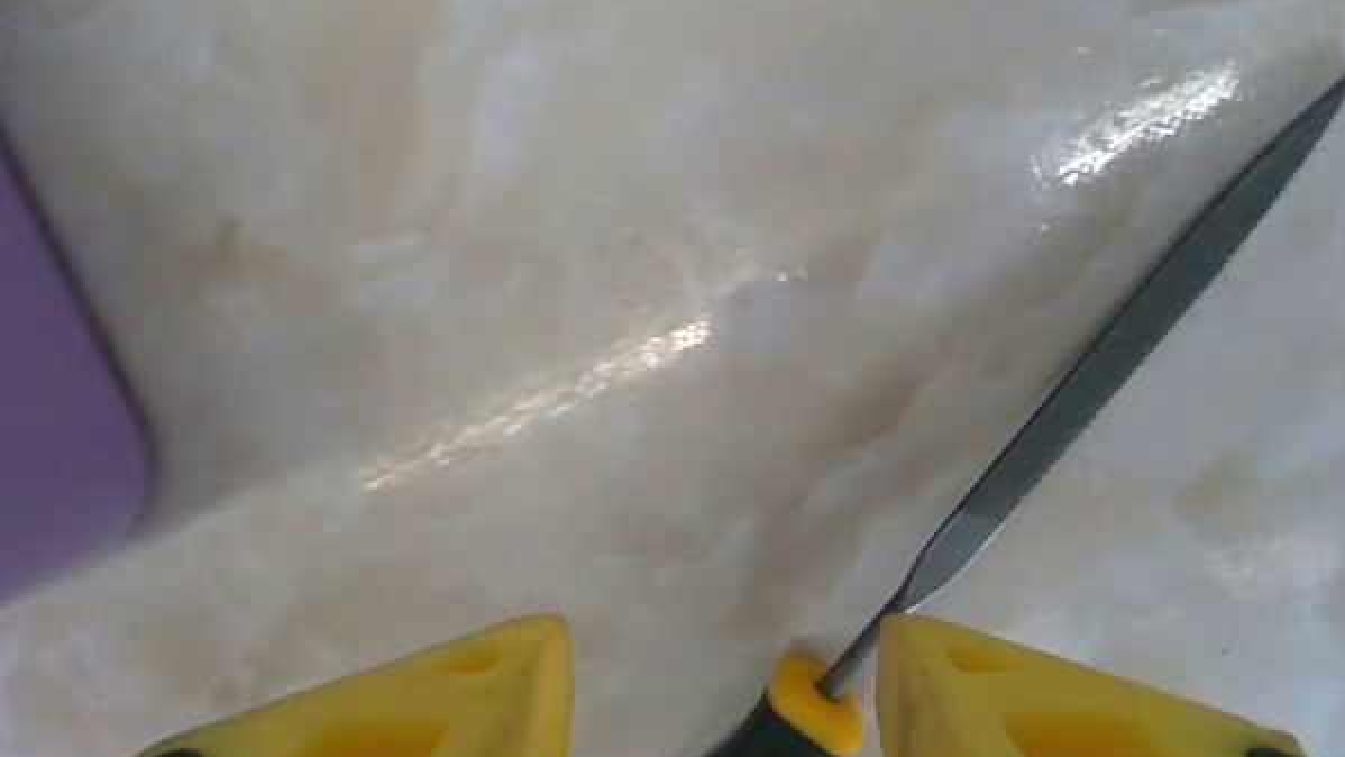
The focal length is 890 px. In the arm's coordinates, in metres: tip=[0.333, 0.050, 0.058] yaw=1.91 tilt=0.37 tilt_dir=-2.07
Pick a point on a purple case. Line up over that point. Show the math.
Purple case: pixel (77, 463)
Going straight down, the gripper lands at: (800, 493)
Gap right in the image ≈ -0.121 m
Gap up in the image ≈ 0.001 m
Image right, in the arm's axes = (cos(yaw), sin(yaw)) = (cos(1.91), sin(1.91)) = (-0.333, 0.943)
Image up, in the arm's axes = (-sin(yaw), cos(yaw)) = (-0.943, -0.333)
Move = gap right · image right + gap up · image up = -0.121 · (-0.333, 0.943) + 0.001 · (-0.943, -0.333) = (0.039, -0.114) m
Goal = tip + move = (0.333, 0.050) + (0.039, -0.114) = (0.372, -0.064) m
Distance to move = √(0.039² + (-0.114)²) = 0.120 m
Lined up already (within 0.02 m)? 0.120 ≥ 0.02, so no
